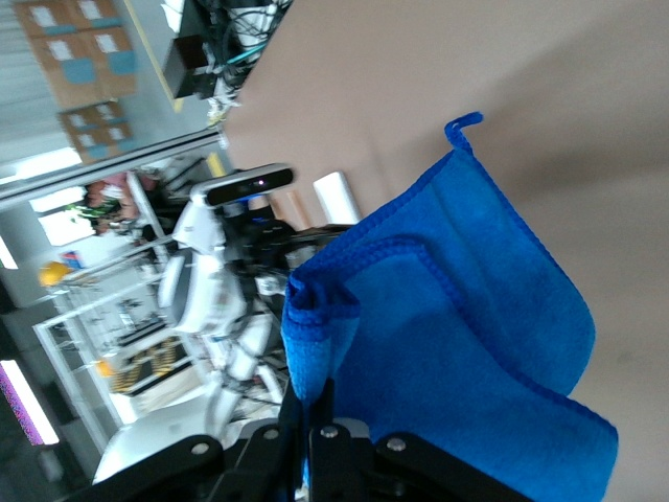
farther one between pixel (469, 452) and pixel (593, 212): Pixel (593, 212)
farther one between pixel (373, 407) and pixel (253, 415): Pixel (253, 415)
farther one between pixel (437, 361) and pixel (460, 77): Pixel (460, 77)
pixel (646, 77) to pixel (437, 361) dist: 366 millimetres
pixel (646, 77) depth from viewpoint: 360 millimetres
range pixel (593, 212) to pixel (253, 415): 429 millimetres
